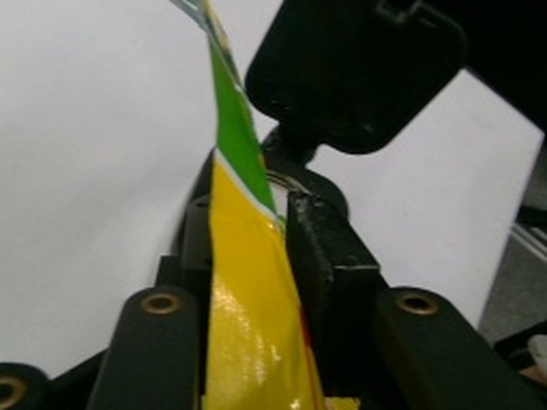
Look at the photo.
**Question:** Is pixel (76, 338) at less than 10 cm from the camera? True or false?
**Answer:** False

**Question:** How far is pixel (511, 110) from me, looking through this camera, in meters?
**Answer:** 0.443 m

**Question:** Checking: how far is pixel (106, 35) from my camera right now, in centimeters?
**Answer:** 30.9 cm

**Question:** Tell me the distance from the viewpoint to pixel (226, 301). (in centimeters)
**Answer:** 8.2 cm

